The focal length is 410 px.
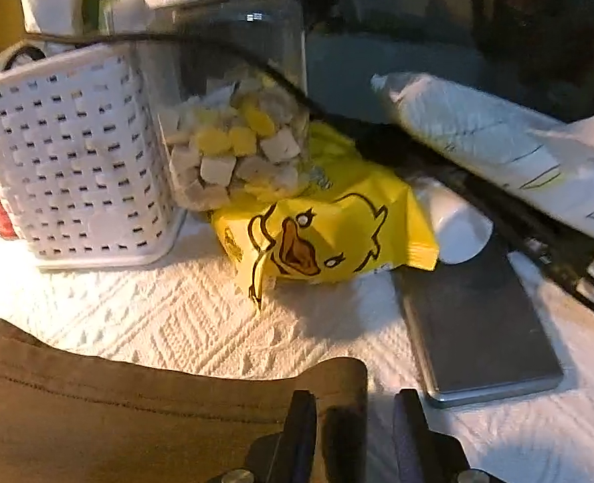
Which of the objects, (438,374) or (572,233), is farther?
(572,233)

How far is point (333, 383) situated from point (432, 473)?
0.234ft

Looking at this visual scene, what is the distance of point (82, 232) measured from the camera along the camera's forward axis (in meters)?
0.19

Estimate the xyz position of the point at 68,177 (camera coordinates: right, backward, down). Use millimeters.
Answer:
(-108, -172, -33)

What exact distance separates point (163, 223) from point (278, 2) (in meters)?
0.12

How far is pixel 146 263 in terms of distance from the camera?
0.20 metres

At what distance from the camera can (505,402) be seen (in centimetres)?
14.0

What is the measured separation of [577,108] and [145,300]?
50.9cm

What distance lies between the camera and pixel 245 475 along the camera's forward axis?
75 millimetres

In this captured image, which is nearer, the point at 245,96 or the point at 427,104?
the point at 427,104

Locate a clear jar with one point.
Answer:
(232,84)

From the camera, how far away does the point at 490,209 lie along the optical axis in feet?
0.56

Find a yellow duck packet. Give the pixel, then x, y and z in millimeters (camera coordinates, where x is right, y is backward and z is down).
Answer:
[326, 238], at (12, -169, -1)

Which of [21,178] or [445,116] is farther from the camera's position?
[21,178]

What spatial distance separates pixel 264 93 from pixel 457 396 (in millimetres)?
141

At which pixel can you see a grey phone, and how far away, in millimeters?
[476, 325], 164 millimeters

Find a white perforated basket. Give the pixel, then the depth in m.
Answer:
[71, 158], 0.166 m

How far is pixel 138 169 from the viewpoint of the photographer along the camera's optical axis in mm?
178

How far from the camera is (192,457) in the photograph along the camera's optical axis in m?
0.13

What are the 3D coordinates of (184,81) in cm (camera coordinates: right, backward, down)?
(-4.7, -15.6, -6.5)

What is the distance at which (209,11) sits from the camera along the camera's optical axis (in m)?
0.14
